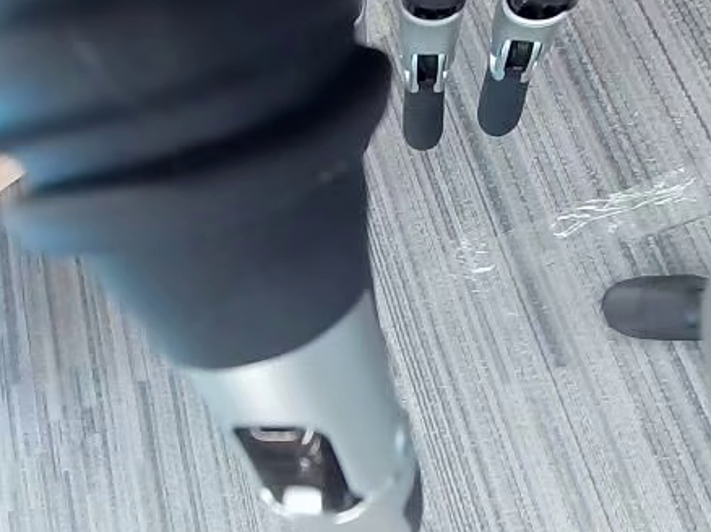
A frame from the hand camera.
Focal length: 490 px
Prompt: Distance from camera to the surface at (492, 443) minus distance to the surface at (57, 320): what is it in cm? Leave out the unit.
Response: -48.2

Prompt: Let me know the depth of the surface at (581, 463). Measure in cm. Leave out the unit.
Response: 56.7

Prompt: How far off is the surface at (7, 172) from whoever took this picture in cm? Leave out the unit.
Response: 116.5

